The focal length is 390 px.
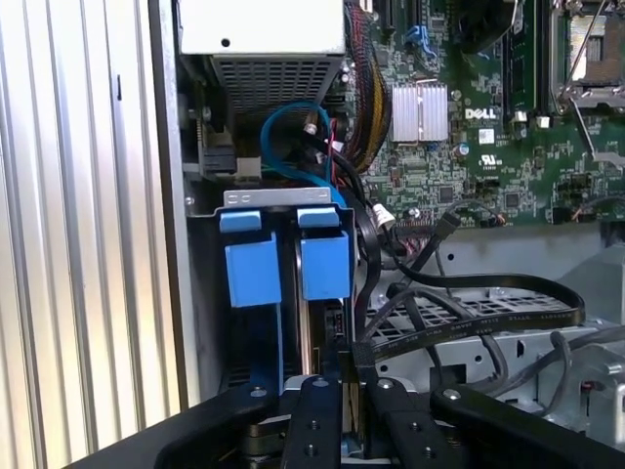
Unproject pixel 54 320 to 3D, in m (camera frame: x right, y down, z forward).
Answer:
(-0.201, 0.064, 0.296)

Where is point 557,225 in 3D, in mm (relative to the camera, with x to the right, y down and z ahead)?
(206, -11, 323)

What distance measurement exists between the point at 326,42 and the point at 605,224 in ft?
1.074

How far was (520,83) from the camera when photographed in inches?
11.36

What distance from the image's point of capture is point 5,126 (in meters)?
0.283

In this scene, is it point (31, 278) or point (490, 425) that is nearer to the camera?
point (490, 425)

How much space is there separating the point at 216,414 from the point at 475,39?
0.276 meters

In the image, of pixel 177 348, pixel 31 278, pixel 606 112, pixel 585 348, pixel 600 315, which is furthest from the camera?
pixel 606 112

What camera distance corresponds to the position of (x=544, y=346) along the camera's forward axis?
0.239 m

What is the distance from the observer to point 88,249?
296 millimetres

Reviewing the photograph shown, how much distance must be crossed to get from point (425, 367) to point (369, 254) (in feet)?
0.288

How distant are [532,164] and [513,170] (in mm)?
18

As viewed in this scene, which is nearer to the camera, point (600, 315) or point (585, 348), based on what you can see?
point (585, 348)

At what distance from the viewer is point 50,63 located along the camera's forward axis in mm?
284

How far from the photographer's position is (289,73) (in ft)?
0.544

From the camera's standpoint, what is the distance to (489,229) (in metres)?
0.329

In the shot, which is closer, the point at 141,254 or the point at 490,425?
the point at 490,425

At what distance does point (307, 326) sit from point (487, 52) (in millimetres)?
267

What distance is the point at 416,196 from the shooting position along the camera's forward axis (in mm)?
305

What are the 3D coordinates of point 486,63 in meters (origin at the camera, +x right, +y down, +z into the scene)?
(0.137, -0.138, 0.303)

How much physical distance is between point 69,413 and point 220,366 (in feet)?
0.546

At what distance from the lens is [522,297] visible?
0.330m

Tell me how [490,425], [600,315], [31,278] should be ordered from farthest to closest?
[31,278] → [600,315] → [490,425]
